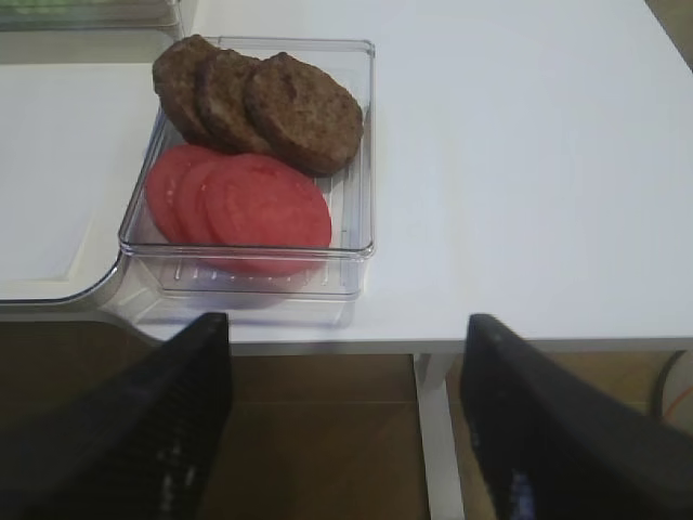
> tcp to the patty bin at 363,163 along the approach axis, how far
About 26.6 centimeters along the axis.
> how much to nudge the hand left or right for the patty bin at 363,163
1.2 centimeters right.
